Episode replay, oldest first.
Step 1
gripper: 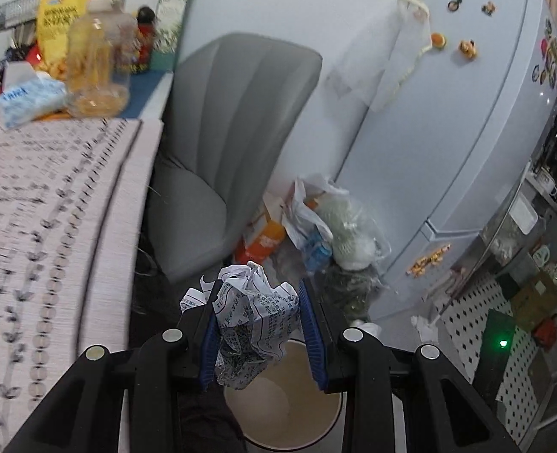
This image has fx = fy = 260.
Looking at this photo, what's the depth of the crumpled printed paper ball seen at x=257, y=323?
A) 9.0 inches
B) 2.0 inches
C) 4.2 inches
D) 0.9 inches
C

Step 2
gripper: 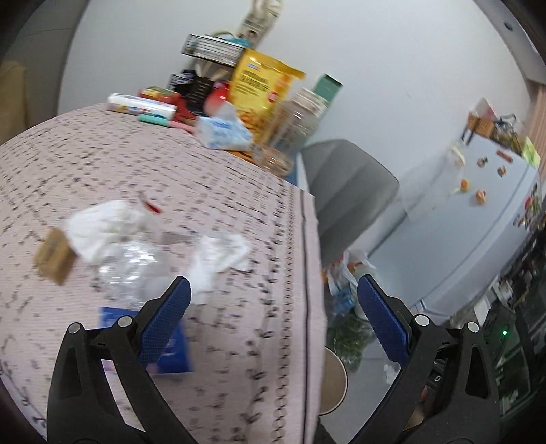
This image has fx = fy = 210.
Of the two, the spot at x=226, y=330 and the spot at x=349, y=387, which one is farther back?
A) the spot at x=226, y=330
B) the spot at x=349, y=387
B

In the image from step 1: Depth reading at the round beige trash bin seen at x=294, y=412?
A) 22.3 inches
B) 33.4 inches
A

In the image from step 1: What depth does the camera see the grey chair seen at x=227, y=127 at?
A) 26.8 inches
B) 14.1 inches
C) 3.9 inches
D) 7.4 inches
A

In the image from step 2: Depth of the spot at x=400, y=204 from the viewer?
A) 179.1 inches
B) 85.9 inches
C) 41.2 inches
C

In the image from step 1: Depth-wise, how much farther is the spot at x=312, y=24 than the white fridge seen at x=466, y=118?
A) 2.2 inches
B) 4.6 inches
B

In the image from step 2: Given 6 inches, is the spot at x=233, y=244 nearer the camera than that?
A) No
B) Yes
A

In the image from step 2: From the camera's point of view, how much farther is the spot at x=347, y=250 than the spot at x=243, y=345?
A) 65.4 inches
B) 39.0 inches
B

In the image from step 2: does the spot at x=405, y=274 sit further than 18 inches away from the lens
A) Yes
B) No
A

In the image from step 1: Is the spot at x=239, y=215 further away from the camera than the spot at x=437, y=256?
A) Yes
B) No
B

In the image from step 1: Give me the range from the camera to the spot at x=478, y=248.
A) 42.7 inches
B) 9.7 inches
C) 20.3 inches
A

